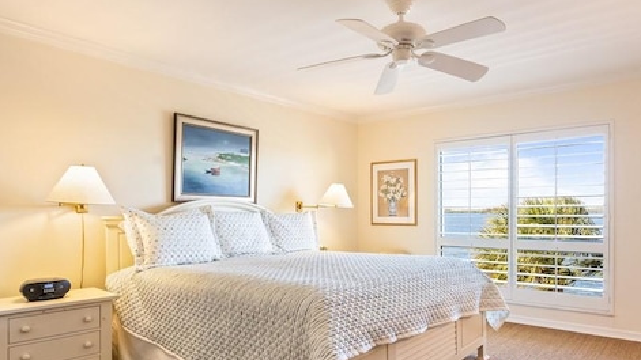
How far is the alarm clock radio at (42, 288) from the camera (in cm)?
264.5
